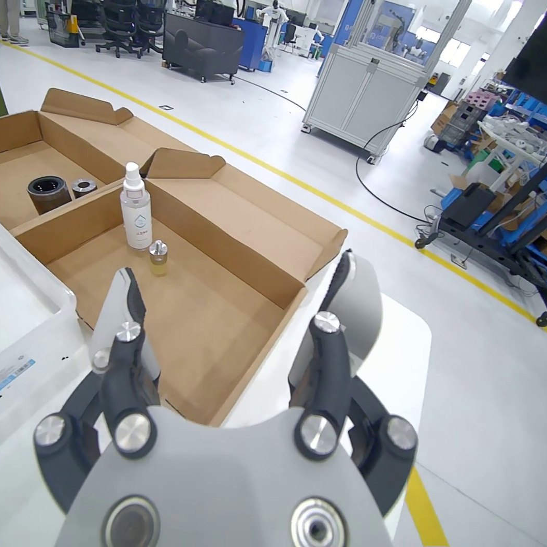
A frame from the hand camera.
The breadth of the white bottle is about 4 cm.
